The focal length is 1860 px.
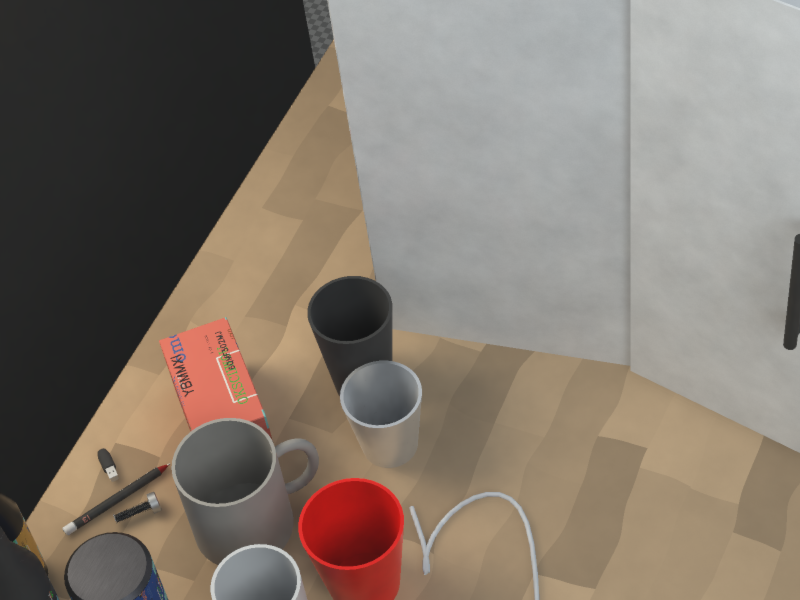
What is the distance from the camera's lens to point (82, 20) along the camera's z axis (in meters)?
2.10

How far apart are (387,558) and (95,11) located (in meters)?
0.86

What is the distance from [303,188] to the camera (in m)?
1.93

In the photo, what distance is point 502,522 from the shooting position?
5.441 feet

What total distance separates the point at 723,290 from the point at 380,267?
13.17 inches

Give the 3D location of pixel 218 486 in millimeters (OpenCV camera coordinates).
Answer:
(-165, 170, 1697)

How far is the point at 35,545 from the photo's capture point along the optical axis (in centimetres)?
163.7

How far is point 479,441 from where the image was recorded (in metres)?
1.71

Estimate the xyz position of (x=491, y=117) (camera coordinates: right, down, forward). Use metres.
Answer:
(0.075, -0.150, 1.527)

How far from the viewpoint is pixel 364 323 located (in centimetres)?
174.1

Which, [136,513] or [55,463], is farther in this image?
[55,463]

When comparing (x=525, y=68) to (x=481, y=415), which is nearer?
(x=525, y=68)

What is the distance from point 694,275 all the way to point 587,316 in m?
0.16

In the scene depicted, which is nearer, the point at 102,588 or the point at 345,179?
the point at 102,588

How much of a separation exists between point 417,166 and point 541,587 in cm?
38.0

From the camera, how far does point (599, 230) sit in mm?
1605

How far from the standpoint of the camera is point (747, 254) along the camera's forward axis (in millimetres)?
1508
